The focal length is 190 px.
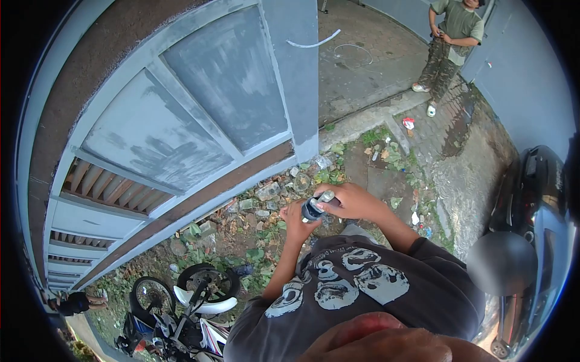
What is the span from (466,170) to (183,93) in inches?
101.19

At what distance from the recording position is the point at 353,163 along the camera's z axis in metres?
1.608

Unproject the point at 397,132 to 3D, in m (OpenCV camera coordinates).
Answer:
(0.983, -0.463, 1.611)

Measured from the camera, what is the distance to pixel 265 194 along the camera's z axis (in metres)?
1.477

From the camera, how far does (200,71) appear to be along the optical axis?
0.471 meters

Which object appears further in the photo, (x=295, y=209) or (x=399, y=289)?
(x=295, y=209)

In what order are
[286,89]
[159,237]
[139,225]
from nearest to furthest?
[286,89] → [139,225] → [159,237]

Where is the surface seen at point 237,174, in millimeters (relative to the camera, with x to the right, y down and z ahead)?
(-423, -32, 1258)

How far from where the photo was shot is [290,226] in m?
0.537

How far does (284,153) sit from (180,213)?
0.969 metres

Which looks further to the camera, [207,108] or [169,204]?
[169,204]

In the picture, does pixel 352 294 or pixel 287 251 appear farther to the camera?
pixel 287 251

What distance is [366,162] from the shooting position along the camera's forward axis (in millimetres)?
1626

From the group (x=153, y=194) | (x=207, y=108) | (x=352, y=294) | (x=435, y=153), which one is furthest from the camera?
(x=435, y=153)

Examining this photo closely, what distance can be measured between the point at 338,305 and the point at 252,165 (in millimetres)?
1127

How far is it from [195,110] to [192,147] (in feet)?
0.773

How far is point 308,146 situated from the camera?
1.323 meters

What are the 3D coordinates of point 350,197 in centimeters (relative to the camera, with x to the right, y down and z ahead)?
(11.3, 4.0, 39.0)

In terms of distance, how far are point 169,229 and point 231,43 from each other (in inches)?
64.88

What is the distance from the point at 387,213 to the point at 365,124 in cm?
146.6

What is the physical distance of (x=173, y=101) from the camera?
49.3 centimetres

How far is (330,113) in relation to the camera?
67.09 inches

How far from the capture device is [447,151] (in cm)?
156.4
